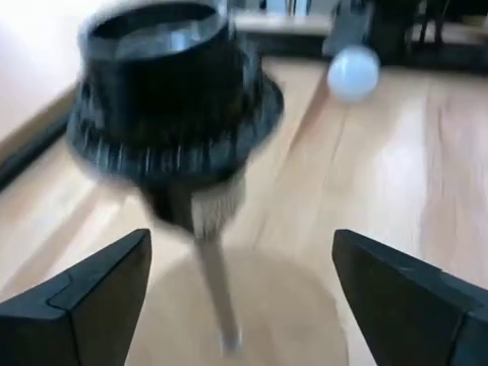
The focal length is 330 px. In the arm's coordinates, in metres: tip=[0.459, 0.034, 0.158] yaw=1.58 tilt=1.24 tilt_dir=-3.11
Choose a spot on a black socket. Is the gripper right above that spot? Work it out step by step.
Black socket: at (175, 86)
Where the gripper would land: (243, 243)
Gap right in the picture ≈ -0.016 m
Gap up in the picture ≈ 0.007 m
Picture right, in the arm's axes = (cos(yaw), sin(yaw)) = (cos(1.58), sin(1.58)) = (-0.009, 1.000)
Picture up, in the arm's axes = (-sin(yaw), cos(yaw)) = (-1.000, -0.009)
Move = gap right * picture right + gap up * picture up = -0.016 * (-0.009, 1.000) + 0.007 * (-1.000, -0.009) = (-0.007, -0.016) m
Target = tip + move = (0.459, 0.034) + (-0.007, -0.016) = (0.452, 0.018) m
Distance to move = sqrt((-0.007)^2 + (-0.016)^2) = 0.017 m
Lined up (within 0.02 m)? 0.017 < 0.02, so yes
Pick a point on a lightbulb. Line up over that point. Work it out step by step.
Lightbulb: at (353, 70)
Where the gripper would land: (243, 243)
Gap right in the picture ≈ 0.164 m
Gap up in the picture ≈ 0.348 m
Picture right, in the arm's axes = (cos(yaw), sin(yaw)) = (cos(1.58), sin(1.58)) = (-0.009, 1.000)
Picture up, in the arm's axes = (-sin(yaw), cos(yaw)) = (-1.000, -0.009)
Move = gap right * picture right + gap up * picture up = 0.164 * (-0.009, 1.000) + 0.348 * (-1.000, -0.009) = (-0.349, 0.161) m
Target = tip + move = (0.459, 0.034) + (-0.349, 0.161) = (0.110, 0.195) m
Distance to move = sqrt((-0.349)^2 + 0.161^2) = 0.384 m
Lined up already (within 0.02 m)? 0.384 >= 0.02, so no
